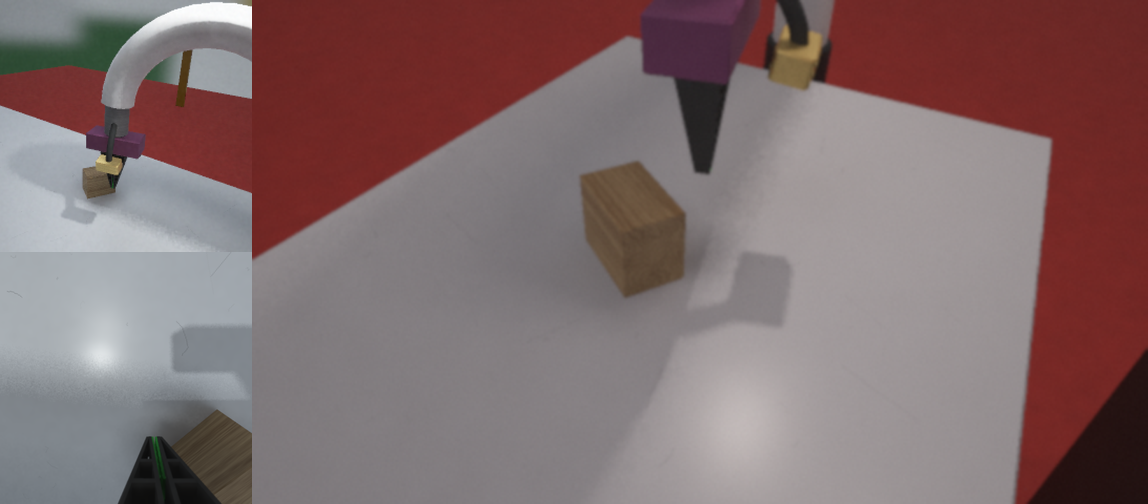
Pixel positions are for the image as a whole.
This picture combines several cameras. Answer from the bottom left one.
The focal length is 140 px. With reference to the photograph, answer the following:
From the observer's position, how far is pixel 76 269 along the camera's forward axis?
13.5 cm

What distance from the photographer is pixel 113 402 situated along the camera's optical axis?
15.1 cm

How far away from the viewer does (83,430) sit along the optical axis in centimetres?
15.9

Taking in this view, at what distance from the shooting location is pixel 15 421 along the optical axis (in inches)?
6.48

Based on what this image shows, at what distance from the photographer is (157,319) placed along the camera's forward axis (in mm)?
134

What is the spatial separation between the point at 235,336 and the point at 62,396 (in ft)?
0.600

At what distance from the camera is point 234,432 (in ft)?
0.346

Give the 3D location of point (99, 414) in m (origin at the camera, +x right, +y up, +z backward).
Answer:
(-0.027, -0.038, -0.154)

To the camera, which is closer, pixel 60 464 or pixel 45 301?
pixel 45 301

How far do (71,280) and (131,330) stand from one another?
7.0 centimetres

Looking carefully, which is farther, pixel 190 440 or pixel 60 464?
pixel 60 464

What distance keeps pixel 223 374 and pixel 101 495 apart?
0.191 m

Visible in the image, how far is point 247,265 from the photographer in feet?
0.390

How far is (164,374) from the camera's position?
0.141 meters

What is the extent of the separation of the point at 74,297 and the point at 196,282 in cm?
11.3

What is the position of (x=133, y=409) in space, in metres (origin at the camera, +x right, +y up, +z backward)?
(0.008, -0.033, -0.150)
